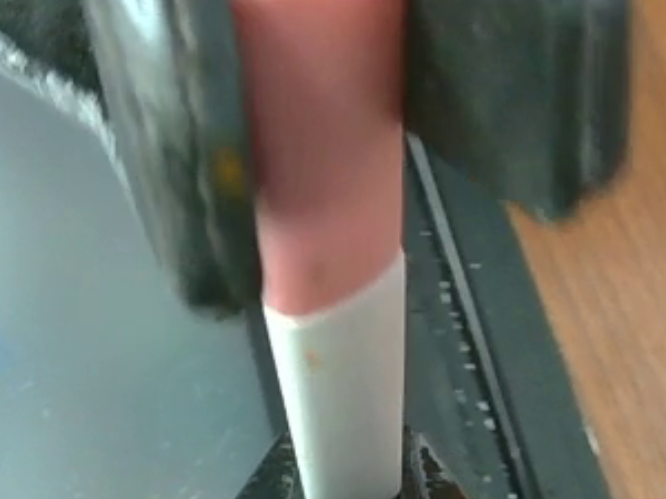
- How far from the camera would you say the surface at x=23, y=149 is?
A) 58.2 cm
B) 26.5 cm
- A
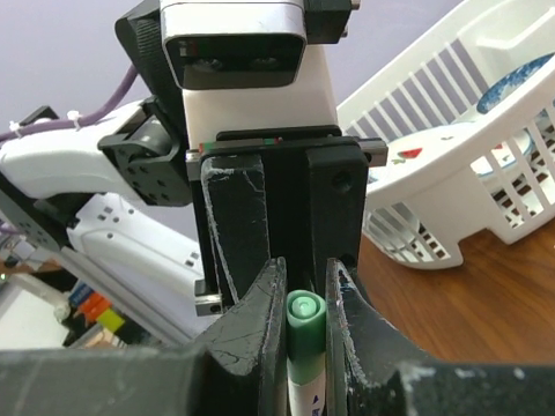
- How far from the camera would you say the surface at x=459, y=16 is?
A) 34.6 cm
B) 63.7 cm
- B
